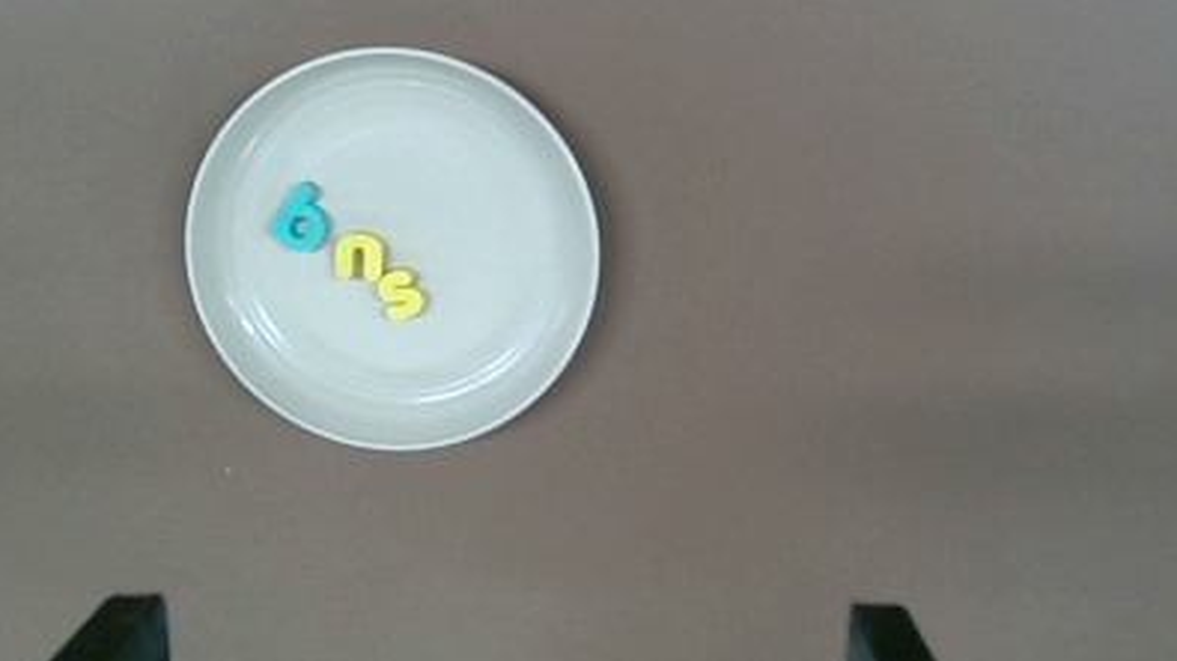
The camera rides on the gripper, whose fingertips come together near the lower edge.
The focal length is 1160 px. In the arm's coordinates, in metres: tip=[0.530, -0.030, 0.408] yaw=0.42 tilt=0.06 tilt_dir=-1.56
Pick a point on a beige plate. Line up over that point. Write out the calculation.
Beige plate: at (442, 132)
Going straight down, the gripper lands at: (583, 196)
Error right in the picture ≈ -0.068 m
Error up in the picture ≈ 0.028 m
Picture right, in the arm's axes = (cos(yaw), sin(yaw)) = (cos(0.42), sin(0.42)) = (0.913, 0.408)
Picture up, in the arm's axes = (-sin(yaw), cos(yaw)) = (-0.408, 0.913)
Move = error right · picture right + error up · picture up = -0.068 · (0.913, 0.408) + 0.028 · (-0.408, 0.913) = (-0.074, -0.002) m
New position = tip + move = (0.530, -0.030) + (-0.074, -0.002) = (0.456, -0.032) m
Distance to move = √((-0.074)² + (-0.002)²) = 0.074 m
Lined up to begin with (within 0.02 m)? 0.074 ≥ 0.02, so no
